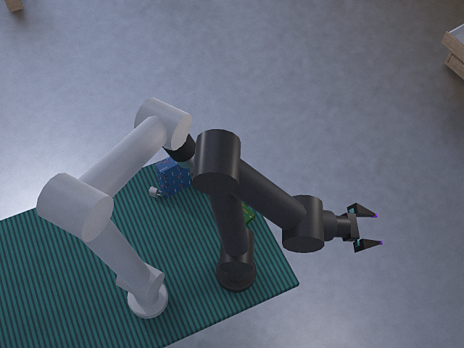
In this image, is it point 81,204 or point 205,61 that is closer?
point 81,204

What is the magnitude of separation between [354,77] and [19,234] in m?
2.116

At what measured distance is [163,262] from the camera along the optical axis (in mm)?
1629

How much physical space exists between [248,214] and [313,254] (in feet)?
3.053

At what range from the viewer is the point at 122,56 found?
3.143 metres

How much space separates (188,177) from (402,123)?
5.384 ft

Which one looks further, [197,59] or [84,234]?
[197,59]

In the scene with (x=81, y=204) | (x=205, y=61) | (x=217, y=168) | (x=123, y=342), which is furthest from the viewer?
(x=205, y=61)

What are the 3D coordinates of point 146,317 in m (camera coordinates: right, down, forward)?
(-0.249, 0.417, 1.531)

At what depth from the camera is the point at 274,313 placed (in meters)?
2.369

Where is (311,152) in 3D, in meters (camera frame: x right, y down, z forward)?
(0.422, -0.114, 2.810)

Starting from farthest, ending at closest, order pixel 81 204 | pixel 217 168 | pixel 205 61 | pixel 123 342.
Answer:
pixel 205 61 > pixel 123 342 > pixel 217 168 > pixel 81 204

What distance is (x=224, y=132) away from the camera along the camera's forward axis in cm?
105.1

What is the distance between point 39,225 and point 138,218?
1.028ft

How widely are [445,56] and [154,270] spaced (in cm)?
250.9

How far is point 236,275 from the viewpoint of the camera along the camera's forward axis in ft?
4.994

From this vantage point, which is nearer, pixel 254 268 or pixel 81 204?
pixel 81 204

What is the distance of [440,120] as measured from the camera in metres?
2.927

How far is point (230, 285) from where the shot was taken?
155.9 centimetres

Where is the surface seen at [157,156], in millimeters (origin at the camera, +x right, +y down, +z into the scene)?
(-392, -90, 2786)

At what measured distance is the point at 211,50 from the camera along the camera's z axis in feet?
10.423

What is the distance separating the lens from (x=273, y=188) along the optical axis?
1.105 m

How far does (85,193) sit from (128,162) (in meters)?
0.142
